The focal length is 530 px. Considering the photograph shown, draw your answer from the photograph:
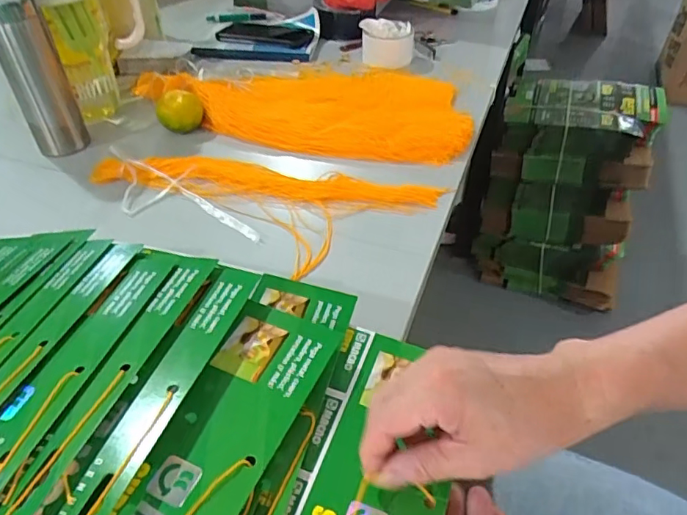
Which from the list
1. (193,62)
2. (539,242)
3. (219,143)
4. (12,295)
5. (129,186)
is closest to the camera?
(12,295)

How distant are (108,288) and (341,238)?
0.232 meters

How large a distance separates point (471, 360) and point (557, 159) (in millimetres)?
1041

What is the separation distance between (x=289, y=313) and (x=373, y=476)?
0.141 meters

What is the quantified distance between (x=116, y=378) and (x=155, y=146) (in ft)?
1.357

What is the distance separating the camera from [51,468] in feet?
0.951

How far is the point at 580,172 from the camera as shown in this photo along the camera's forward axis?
1245 mm

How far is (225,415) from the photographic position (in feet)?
1.088

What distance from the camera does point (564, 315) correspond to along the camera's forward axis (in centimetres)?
147.1

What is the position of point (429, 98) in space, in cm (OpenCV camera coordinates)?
(12.0, -22.1, 73.3)

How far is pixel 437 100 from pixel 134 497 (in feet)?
2.015

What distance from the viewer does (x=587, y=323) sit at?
1462 mm

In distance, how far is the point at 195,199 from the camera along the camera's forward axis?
0.592 m

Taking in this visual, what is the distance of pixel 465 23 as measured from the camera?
97.5 centimetres

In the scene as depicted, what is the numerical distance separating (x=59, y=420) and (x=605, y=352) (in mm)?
319

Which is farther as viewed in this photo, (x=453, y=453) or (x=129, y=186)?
(x=129, y=186)

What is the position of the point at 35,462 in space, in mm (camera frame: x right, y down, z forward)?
(-170, 113, 291)

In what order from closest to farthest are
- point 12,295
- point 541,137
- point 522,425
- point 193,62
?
1. point 522,425
2. point 12,295
3. point 193,62
4. point 541,137

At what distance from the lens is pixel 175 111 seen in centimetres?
68.0

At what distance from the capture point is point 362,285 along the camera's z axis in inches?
19.72

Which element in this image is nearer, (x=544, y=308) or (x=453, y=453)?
(x=453, y=453)

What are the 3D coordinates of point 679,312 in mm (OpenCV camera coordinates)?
(204, 33, 320)

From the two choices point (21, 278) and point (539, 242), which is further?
point (539, 242)
